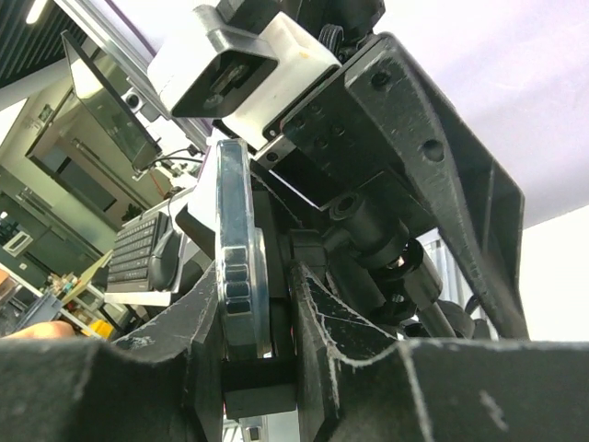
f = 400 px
Prompt: Compute the depth difference, the spot at [164, 295] minus the spot at [202, 316]. (Unit: centimetres) No need to be exact. Tell me briefly.
Response: Roughly 51 cm farther from the camera.

Prompt: What depth does the camera see the spot at [79, 157] at in centimetres? No need to be exact. Tell me briefly.
Response: Maybe 503 cm.

Prompt: Could you estimate how far the spot at [46, 146] is from the camera in centimetres? No need to be exact. Tell me briefly.
Response: Estimated at 486 cm.

Prompt: Estimate how far from the lens the spot at [39, 108] is. (Unit: centimetres) No need to be exact. Answer in a sentence.
Response: I'd estimate 477 cm.

Prompt: Can you tell how far the spot at [236, 296] is from the camera in centimetres? No need to be exact. Answer in a sentence.
Response: The camera is 10 cm from the spot at [236, 296].

Prompt: how far away is the spot at [374, 87] from the camera in this shot
(Unit: centimetres) No need to be exact. Answer in a sentence.
Response: I'd estimate 15 cm.

